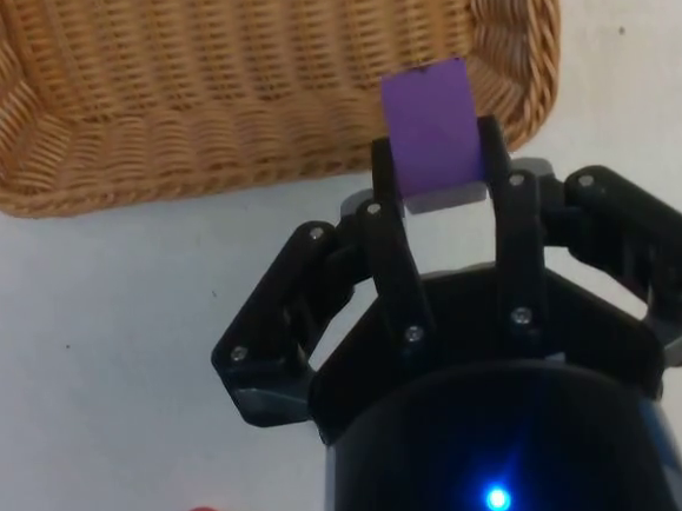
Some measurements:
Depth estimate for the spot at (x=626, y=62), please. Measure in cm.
39.1 centimetres
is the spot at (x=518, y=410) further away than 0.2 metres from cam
no
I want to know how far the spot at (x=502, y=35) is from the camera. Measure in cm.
35.3 centimetres
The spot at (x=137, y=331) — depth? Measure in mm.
485 millimetres
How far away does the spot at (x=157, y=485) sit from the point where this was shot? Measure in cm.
56.5 centimetres
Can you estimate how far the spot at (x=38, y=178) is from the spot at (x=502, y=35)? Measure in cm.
24.5 centimetres
